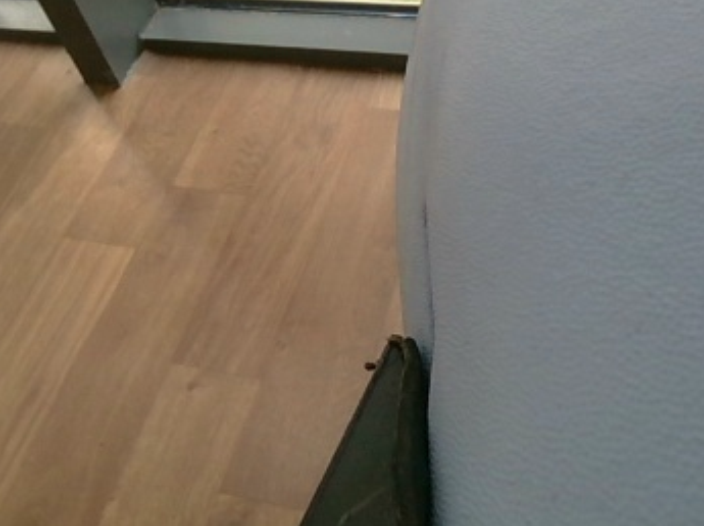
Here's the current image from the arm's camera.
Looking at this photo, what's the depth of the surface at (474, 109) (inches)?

3.2 in

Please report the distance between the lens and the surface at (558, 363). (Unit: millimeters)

71 mm

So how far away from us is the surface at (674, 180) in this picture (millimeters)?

66 mm

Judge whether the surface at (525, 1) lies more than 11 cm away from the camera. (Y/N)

N

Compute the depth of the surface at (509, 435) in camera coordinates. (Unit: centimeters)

7.3 cm

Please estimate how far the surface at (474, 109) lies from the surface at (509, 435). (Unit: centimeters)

3.2 cm

